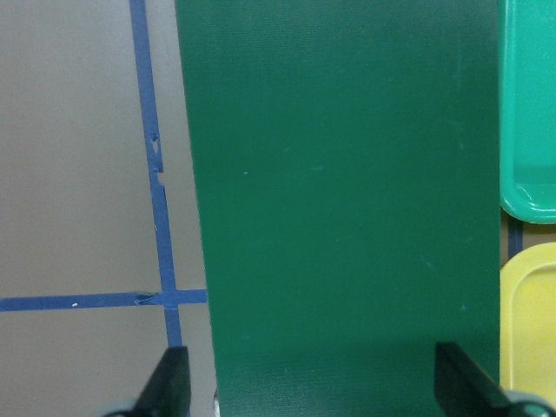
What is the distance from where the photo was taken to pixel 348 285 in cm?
20.7

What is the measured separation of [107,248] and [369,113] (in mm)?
197

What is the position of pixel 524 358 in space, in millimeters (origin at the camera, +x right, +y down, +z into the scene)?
(170, 104, 280)

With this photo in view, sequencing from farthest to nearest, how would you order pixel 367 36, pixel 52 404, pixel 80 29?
pixel 52 404, pixel 80 29, pixel 367 36

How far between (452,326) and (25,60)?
306 mm

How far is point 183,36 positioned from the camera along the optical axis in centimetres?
18.9

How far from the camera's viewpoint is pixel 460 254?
0.202 m

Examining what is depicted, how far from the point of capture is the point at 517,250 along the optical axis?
10.73 inches

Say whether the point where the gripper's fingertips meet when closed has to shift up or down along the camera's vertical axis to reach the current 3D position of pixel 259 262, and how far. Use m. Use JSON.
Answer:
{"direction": "up", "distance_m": 0.030}

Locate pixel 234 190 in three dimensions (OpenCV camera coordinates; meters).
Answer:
(-0.023, -0.009, 0.201)

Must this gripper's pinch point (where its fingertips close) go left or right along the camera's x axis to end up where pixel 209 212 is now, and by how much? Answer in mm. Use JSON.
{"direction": "left", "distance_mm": 47}

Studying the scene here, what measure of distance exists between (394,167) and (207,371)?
19.6 centimetres

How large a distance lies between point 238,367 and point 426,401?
0.333 feet

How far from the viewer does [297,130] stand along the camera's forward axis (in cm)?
19.6

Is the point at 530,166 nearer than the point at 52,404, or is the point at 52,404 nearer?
the point at 530,166

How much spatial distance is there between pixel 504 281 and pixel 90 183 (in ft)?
0.895

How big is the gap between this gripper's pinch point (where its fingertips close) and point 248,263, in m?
0.061

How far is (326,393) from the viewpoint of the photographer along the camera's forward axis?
21.5cm

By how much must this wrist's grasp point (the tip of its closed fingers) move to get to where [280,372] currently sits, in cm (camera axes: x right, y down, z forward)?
(-1.2, 2.9, 5.4)

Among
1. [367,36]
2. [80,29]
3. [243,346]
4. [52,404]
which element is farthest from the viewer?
[52,404]

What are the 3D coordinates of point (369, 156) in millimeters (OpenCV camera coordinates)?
(44, -25, 197)

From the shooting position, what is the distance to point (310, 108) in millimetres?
194

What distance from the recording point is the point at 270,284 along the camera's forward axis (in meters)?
0.207

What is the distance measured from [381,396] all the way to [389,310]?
0.158 ft

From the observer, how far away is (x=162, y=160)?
270 millimetres

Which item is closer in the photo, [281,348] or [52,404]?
[281,348]

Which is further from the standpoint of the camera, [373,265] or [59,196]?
[59,196]
